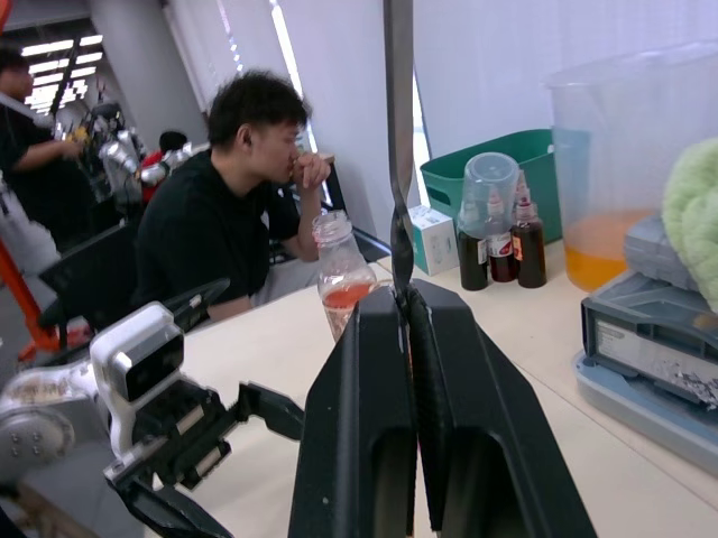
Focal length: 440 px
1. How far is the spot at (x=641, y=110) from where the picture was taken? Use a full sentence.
Judging by eye, the spot at (x=641, y=110) is 43.6 cm from the camera.
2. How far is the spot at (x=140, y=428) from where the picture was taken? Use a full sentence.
Judging by eye, the spot at (x=140, y=428) is 26.4 cm from the camera.
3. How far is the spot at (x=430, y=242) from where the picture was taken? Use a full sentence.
Judging by eye, the spot at (x=430, y=242) is 67.5 cm from the camera.
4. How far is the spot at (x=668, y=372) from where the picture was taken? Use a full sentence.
Judging by eye, the spot at (x=668, y=372) is 34.8 cm from the camera.
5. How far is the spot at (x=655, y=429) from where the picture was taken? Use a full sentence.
Judging by eye, the spot at (x=655, y=429) is 34.1 cm from the camera.
